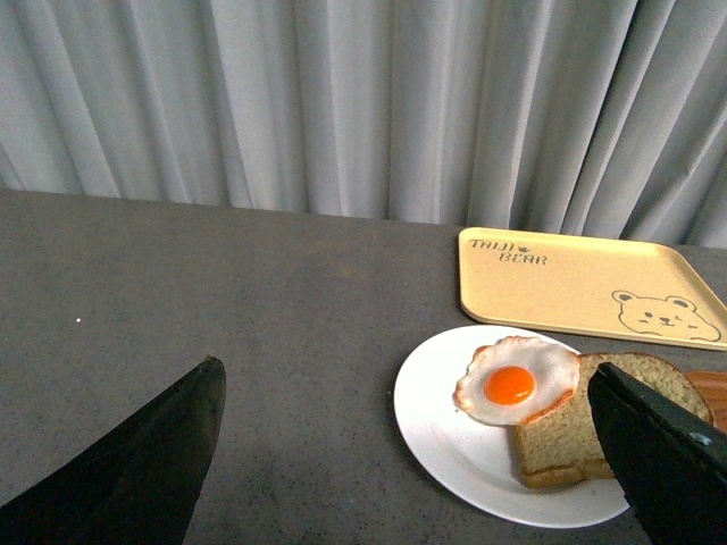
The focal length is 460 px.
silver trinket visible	false
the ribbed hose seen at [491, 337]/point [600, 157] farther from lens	not in frame
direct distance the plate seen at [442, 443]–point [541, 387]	9.4 centimeters
